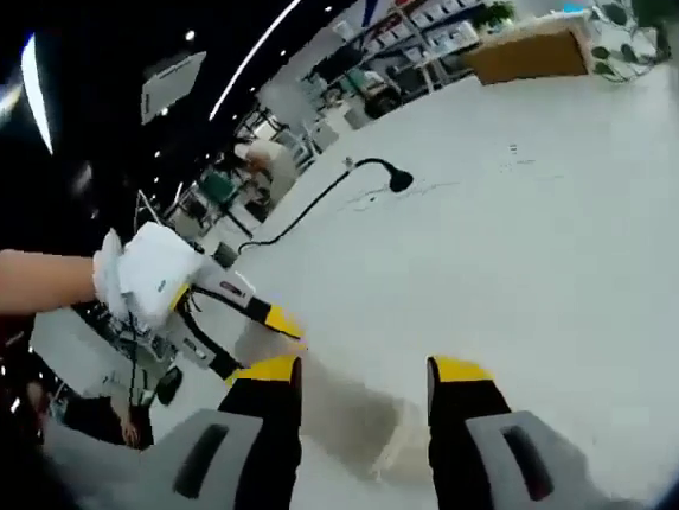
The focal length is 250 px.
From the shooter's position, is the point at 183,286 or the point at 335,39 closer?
the point at 183,286

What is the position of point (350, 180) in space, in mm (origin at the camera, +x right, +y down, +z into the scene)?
(22, -163, 534)

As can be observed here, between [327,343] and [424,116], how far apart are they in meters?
0.599

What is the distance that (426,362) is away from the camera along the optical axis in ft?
0.529

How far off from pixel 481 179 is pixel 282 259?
0.357 meters

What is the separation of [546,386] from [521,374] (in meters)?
0.020

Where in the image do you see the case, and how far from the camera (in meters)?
(346, 427), 0.158 meters

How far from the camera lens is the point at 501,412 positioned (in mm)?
56

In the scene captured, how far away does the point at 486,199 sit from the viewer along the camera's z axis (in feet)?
0.750

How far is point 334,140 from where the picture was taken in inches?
133.57

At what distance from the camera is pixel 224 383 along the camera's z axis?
0.963 ft

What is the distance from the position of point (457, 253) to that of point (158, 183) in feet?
17.008

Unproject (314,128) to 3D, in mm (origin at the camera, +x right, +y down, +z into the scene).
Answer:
(-386, -1821, 3303)

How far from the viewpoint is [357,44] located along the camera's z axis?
4.297 meters

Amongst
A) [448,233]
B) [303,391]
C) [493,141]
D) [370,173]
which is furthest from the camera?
[370,173]

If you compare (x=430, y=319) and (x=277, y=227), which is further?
(x=277, y=227)

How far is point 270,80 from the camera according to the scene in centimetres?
494.7

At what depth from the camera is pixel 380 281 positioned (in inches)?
9.95

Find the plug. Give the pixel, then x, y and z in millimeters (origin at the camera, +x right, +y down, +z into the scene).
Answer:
(402, 182), at (89, -105, 342)
